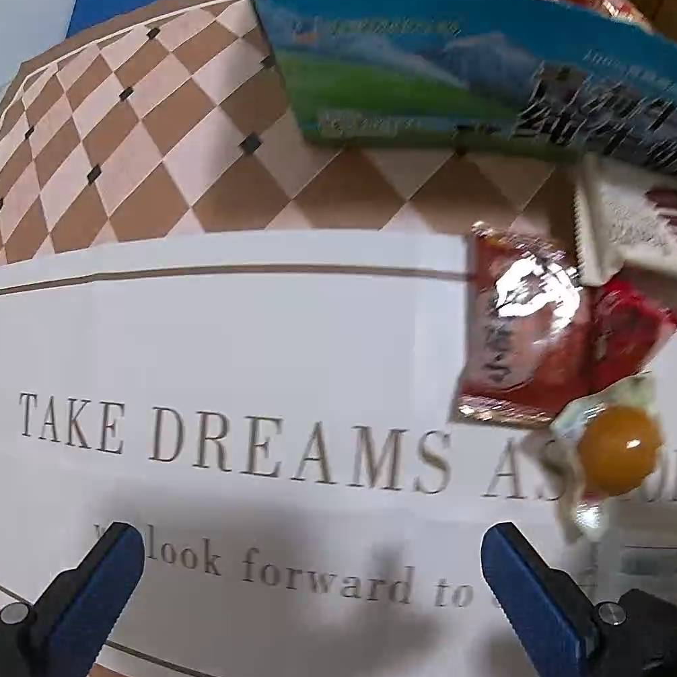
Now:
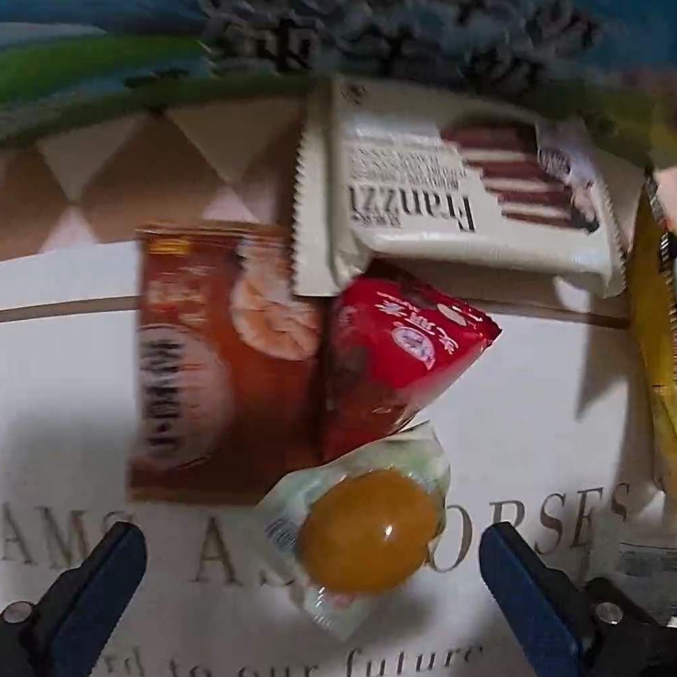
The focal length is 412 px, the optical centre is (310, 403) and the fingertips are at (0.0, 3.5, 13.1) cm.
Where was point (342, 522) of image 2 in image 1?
[608, 433]
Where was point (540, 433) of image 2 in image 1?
out of view
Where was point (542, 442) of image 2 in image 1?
out of view
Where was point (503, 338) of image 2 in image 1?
out of view
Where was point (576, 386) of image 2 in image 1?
out of view
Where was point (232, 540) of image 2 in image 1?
[521, 460]
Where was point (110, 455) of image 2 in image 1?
[439, 384]
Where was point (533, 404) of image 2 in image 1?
out of view
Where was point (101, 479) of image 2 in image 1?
[429, 403]
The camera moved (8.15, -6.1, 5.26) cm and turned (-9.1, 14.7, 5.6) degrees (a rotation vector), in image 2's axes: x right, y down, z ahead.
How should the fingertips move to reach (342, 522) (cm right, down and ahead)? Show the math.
In image 1: (608, 433)
Lens distortion: large, but it has little effect on this depth
Corrected for the turn = (608, 433) rotated by (9.1, -14.7, -5.6) degrees = (469, 347)
Shift in y = 347 - 522 = -175 px
Pixels from centre = 347 - 403 = -56 px
Depth = (focal length * move down - pixels from centre * move ahead) / shift = (412 * (-6.1) - (-56) * 5.26) / (-175) = (-2513.2 - (-294.56)) / (-175) = -2218.64 / (-175) = 12.7 cm
Right of the camera = (x - centre x) * depth / focal length = (342 - 310) * 12.7 / 412 = 1.0 cm
Down from the camera = (y - centre y) * depth / focal length = (522 - 403) * 12.7 / 412 = 3.7 cm
From the fingertips = (right, down, depth) - fingertips = (1.0, 3.7, 12.7) - (0.0, 3.5, 13.1) = (1.0, 0.2, -0.4) cm
Would the fingertips close on that exact spot? yes
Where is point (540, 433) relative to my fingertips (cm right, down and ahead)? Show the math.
In image 1: out of view, so can't triangulate
Depth ~ 14.8 cm
Right of the camera ~ 9.3 cm
Down from the camera ~ 1.2 cm
From the fingertips = (right, down, depth) - fingertips = (9.3, 1.2, 14.8) - (0.0, 3.5, 13.1) = (9.3, -2.3, 1.7) cm
Would the fingertips close on that exact spot? no
